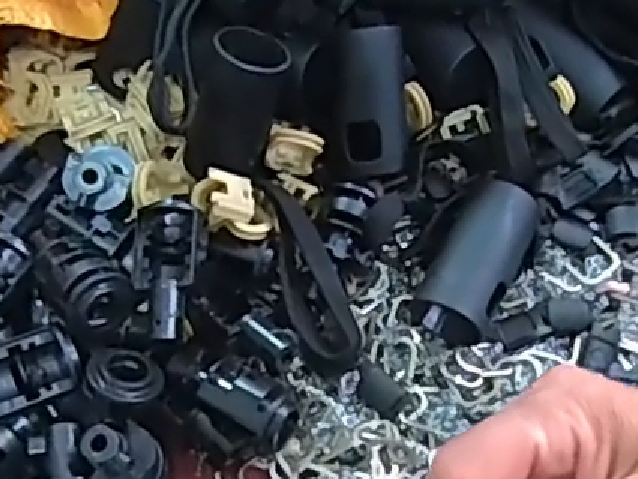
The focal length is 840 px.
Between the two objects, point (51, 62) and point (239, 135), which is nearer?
point (239, 135)

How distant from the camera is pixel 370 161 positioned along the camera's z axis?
1.154 feet

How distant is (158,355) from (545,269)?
16.1cm

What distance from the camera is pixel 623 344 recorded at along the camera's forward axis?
0.332m

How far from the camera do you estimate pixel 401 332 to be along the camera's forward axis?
0.338 m

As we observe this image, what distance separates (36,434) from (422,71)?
0.214 metres

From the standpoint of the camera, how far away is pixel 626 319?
0.337 metres

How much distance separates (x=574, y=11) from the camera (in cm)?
39.5

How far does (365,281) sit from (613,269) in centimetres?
10.1

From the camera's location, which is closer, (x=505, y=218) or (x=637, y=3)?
(x=505, y=218)

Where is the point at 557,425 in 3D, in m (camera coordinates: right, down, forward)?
(0.064, 0.050, 0.224)

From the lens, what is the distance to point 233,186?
0.335m

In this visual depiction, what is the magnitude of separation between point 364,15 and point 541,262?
0.131 metres

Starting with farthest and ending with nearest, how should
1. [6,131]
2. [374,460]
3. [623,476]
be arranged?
[6,131] > [374,460] > [623,476]

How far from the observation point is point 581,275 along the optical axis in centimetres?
34.4

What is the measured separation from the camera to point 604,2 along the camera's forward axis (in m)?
0.386

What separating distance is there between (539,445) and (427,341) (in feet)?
0.377

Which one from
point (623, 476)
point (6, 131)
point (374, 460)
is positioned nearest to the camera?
point (623, 476)

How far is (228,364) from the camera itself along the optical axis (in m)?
0.327

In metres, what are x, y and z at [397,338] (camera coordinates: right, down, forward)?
(0.031, 0.040, 0.337)

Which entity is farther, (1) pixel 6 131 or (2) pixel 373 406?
(1) pixel 6 131

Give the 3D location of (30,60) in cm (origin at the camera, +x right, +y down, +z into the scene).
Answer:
(-13.6, -8.4, 39.7)

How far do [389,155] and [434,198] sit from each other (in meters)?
0.029
